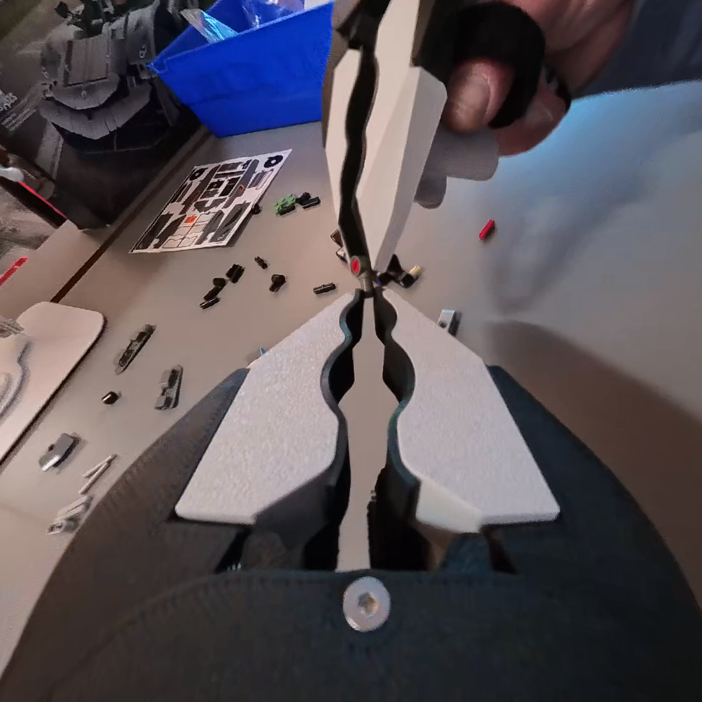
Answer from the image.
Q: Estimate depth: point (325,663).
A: Close to 4.6 centimetres.
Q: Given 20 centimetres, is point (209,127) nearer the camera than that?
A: No
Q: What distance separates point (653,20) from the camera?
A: Roughly 15.3 centimetres from the viewpoint.
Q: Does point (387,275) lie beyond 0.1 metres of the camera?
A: Yes
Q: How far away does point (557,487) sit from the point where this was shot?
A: Close to 6.7 centimetres.
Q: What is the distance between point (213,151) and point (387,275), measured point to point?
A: About 38.8 centimetres, straight-line.
